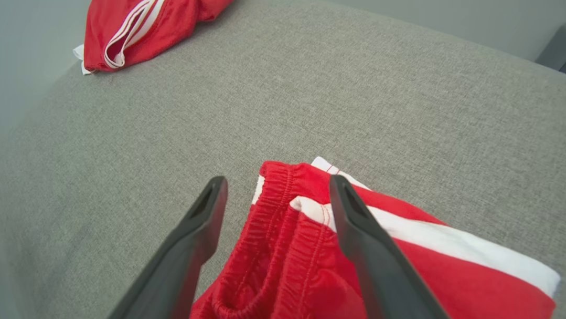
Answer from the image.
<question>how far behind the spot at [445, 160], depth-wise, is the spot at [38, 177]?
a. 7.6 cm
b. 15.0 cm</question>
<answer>a</answer>
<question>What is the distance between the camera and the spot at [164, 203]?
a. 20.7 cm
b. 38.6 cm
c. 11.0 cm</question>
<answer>a</answer>
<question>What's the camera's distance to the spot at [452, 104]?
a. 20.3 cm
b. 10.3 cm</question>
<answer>a</answer>
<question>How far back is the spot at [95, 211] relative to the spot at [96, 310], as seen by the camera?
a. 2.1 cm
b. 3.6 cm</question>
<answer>b</answer>
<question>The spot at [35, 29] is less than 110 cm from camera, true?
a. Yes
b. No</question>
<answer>a</answer>
